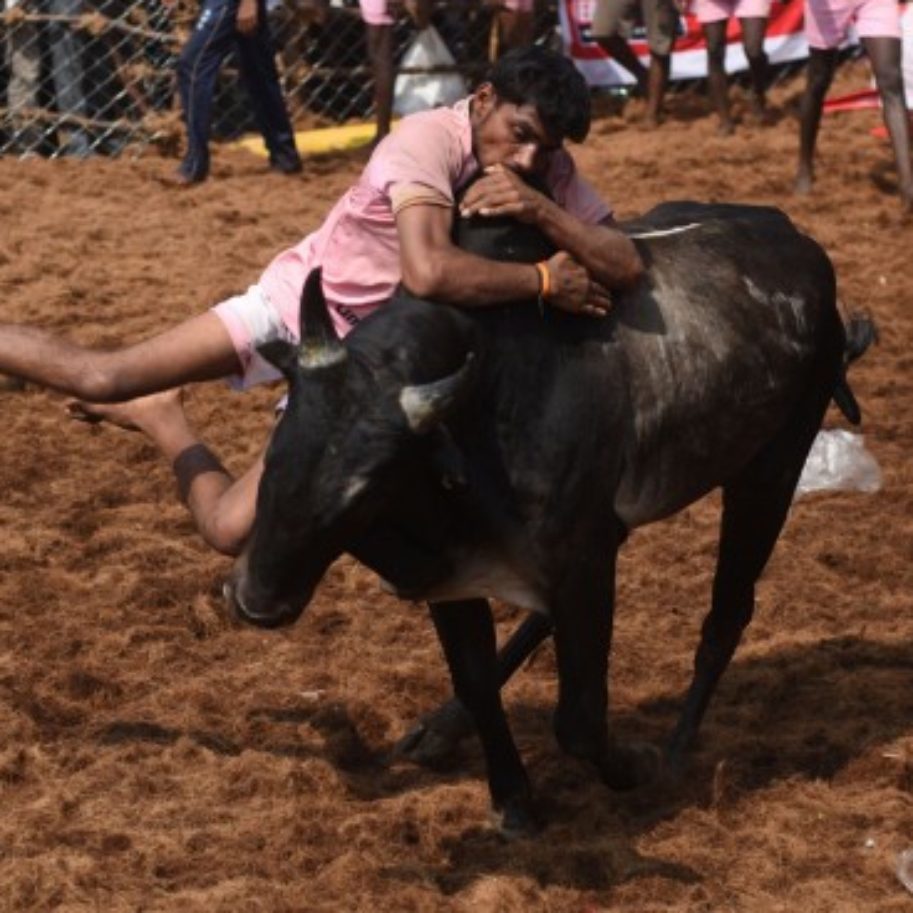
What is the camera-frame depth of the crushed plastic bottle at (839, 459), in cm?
802.3
